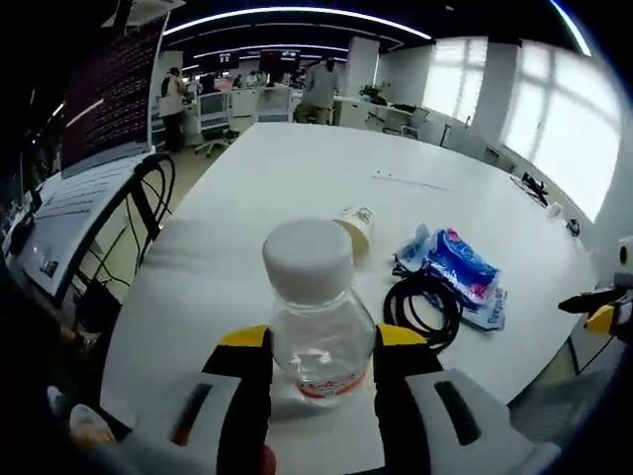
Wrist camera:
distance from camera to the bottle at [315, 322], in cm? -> 7.3 centimetres
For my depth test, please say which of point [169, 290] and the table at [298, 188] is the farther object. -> the table at [298, 188]
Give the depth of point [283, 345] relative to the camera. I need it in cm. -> 8.4 centimetres
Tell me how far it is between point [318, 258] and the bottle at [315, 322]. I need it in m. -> 0.027 metres
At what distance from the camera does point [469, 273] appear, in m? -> 0.270 metres
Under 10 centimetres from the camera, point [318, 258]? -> yes
